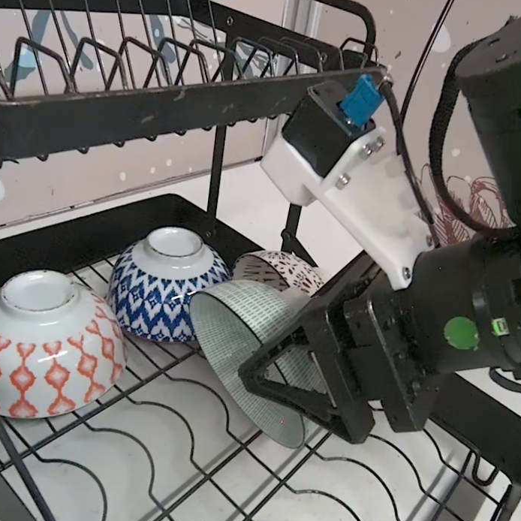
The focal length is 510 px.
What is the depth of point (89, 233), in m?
0.463
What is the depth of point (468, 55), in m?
0.185
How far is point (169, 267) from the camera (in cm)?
41.6
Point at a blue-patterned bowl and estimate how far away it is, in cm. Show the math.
Pixel: (167, 265)
Opposite edges: (134, 334), (194, 233)
Size in the image = sqrt((194 - 134)^2 + (334 - 233)^2) = 117 px
Real size ≈ 9.6 cm
Distance = focal length * real size / size in the image = 510 * 9.6 / 117 = 41.8 cm
